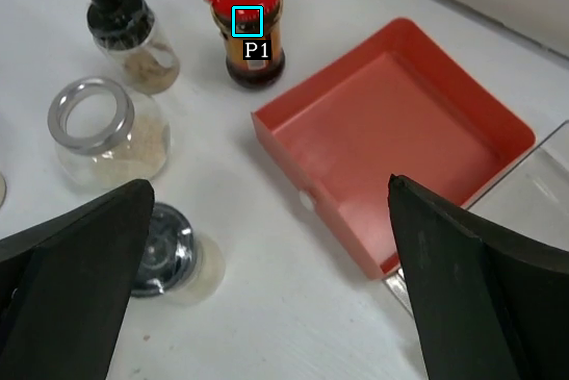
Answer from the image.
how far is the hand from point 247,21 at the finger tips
~0.230 m

